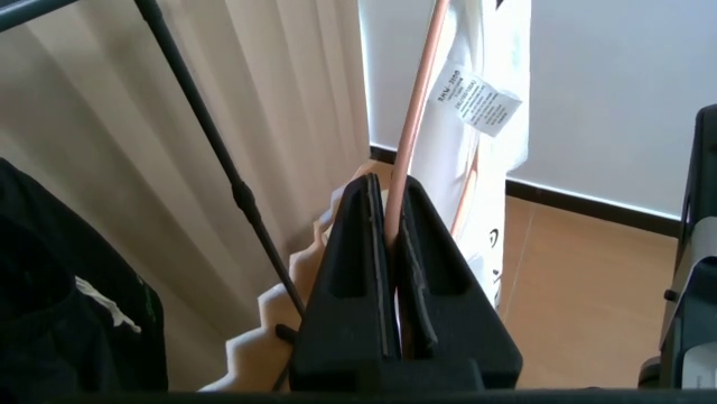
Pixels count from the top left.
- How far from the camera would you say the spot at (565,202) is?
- Approx. 1462 millimeters
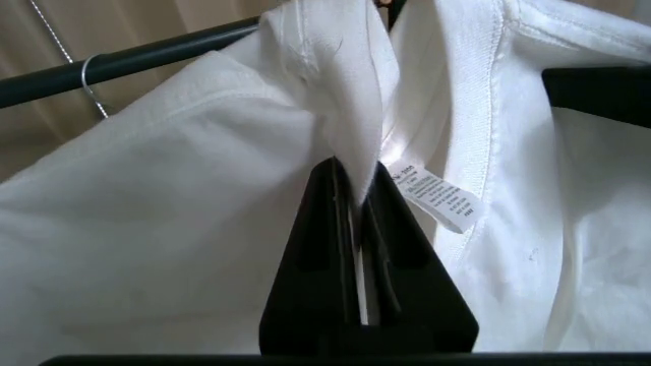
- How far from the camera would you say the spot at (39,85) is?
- Approx. 242 millimeters
